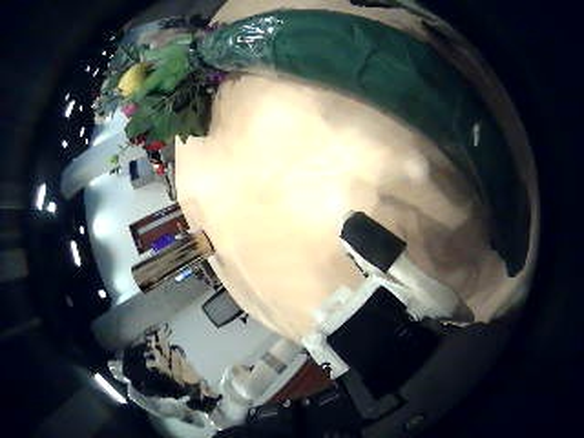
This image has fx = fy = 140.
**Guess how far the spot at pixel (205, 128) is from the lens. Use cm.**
17.5 centimeters.

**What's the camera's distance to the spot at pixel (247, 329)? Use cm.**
164.7 centimeters.

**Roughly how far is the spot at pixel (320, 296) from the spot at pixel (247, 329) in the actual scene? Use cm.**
228.4 centimeters.

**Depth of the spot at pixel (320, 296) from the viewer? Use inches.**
6.2 inches.

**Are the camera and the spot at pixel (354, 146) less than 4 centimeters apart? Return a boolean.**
False

